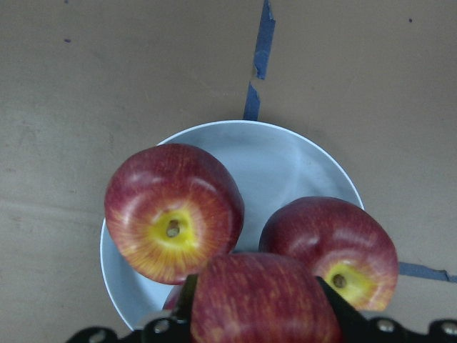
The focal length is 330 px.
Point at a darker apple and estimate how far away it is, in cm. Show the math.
Pixel: (325, 232)
Edge pixels: (278, 210), (396, 281)
Apparent size = √((396 - 278)² + (281 - 210)²) = 138 px
Actual size ≈ 7.6 cm
Distance = focal length × actual size / apparent size = 330 × 7.6 / 138 = 18.2 cm
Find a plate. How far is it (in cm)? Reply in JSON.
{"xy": [276, 167], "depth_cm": 22.9}
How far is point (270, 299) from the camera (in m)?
0.12
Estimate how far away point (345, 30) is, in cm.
22.1
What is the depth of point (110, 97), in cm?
22.4
